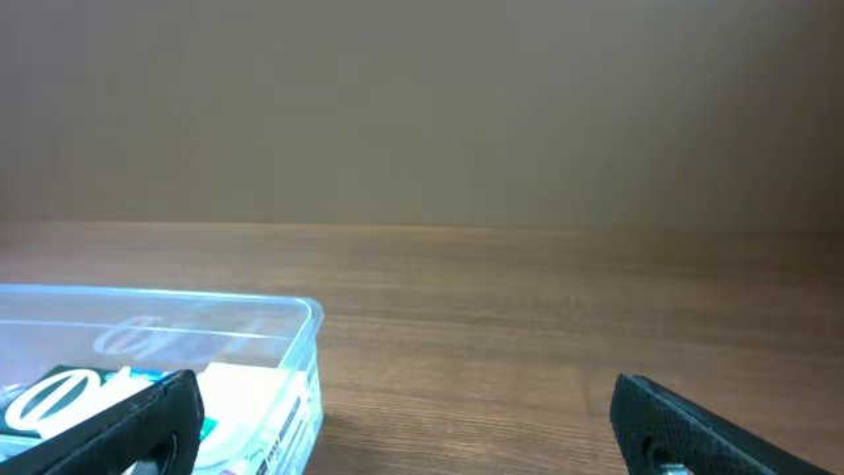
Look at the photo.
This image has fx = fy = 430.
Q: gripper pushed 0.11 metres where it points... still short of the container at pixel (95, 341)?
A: yes
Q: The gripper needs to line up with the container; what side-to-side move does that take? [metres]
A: Roughly 0.249 metres to the left for the container.
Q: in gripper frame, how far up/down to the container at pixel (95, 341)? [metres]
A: It's 0.137 metres down in the gripper's frame.
